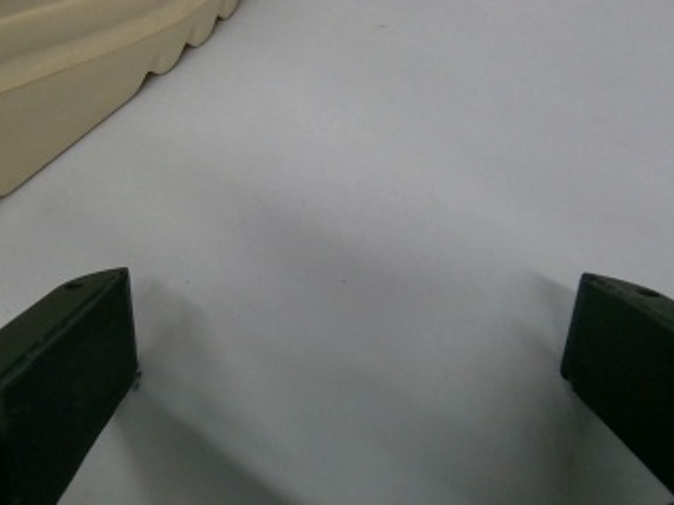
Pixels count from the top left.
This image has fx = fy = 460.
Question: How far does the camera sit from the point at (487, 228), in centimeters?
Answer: 11.5 centimeters

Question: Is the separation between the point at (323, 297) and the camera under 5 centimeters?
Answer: no

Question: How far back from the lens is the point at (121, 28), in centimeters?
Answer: 11.0 centimeters

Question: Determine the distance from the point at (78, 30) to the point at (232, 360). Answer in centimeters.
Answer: 8.4 centimeters

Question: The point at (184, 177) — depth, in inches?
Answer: 4.7 inches

